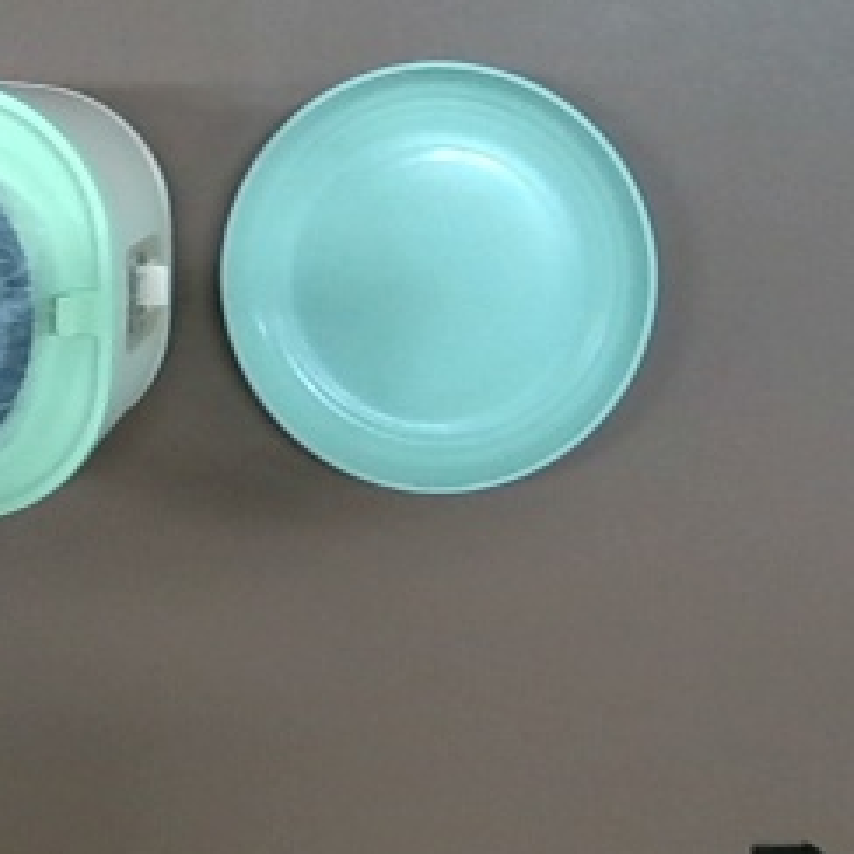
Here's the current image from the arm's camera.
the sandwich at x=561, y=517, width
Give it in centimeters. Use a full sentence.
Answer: I'd need a view that shows the sandwich, and this one doesn't.
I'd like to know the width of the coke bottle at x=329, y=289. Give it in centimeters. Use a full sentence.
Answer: I don't see any coke bottle in this image.
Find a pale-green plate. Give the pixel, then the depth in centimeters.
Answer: x=435, y=271, 63.1 cm
